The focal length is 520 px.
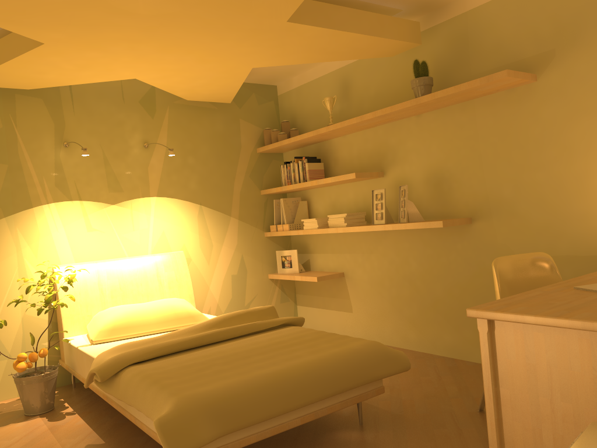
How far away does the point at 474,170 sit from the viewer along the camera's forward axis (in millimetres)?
3366

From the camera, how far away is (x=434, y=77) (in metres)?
3.57

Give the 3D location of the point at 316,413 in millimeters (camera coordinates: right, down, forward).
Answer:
(79, 845, 2303)

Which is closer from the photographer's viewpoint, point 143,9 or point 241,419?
point 241,419

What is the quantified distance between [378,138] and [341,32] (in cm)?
113

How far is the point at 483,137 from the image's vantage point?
10.8ft

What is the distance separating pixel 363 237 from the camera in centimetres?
426

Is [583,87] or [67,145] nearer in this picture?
[583,87]

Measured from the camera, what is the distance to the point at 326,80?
176 inches

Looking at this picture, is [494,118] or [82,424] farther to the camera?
[494,118]

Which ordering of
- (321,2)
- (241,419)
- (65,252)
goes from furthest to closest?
(65,252) > (321,2) > (241,419)

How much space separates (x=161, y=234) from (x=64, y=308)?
97 centimetres

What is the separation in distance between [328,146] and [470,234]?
159 centimetres

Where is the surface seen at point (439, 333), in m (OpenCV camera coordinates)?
(1.01, 0.78, 3.71)

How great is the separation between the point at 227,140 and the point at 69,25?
7.16 ft

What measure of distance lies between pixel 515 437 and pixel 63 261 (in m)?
3.32

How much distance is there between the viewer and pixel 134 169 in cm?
421

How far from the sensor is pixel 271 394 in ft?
6.96

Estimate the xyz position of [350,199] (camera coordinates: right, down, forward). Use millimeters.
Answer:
(435, -204, 4357)

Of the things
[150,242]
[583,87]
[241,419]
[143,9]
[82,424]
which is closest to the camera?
[241,419]

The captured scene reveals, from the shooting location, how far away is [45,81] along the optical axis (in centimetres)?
350

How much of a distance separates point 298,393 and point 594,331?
1.21 metres

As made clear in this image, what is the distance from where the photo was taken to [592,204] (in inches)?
110
